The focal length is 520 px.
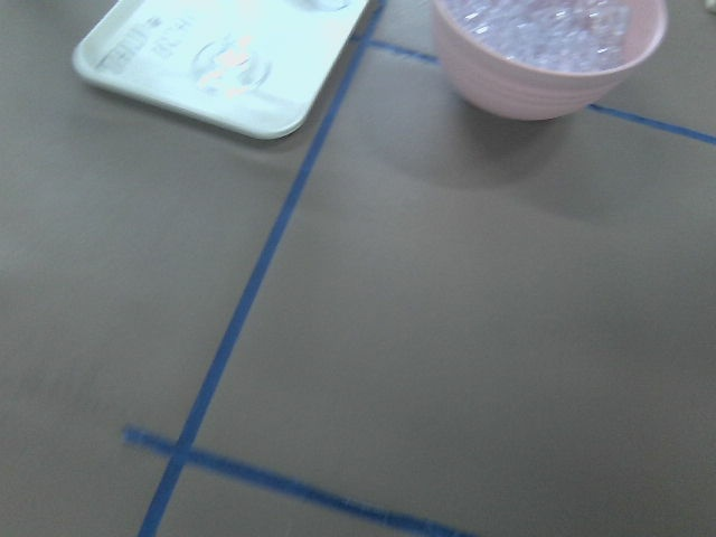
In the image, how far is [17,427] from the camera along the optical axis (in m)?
0.332

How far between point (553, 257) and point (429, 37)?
10.60 inches

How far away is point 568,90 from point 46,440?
1.472ft

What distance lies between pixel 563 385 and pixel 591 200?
0.571 feet

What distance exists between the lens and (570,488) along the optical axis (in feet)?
1.128

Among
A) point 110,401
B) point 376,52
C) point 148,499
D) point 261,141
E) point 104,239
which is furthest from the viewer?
point 376,52

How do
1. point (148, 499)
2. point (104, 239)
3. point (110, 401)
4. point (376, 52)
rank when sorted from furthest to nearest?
point (376, 52), point (104, 239), point (110, 401), point (148, 499)

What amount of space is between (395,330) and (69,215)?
0.884 ft

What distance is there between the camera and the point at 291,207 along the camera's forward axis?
1.402 ft

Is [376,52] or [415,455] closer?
[415,455]

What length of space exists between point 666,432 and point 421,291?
19.9cm

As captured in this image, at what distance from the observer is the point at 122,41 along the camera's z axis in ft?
1.622

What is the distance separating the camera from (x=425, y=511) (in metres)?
0.330

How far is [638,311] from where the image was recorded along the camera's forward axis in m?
0.409

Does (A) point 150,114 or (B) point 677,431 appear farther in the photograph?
(A) point 150,114

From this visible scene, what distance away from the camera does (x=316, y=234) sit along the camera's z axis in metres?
0.417

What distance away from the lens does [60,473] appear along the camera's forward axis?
1.056 ft

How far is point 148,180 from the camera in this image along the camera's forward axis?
428mm

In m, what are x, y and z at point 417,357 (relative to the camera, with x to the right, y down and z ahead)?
(0.043, 0.062, 0.378)

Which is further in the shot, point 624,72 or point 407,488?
point 624,72

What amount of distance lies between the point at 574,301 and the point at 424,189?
0.152m

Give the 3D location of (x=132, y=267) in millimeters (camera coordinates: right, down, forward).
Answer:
(-170, -3, 392)

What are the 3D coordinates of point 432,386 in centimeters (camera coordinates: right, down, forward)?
(5.2, 8.1, 36.8)
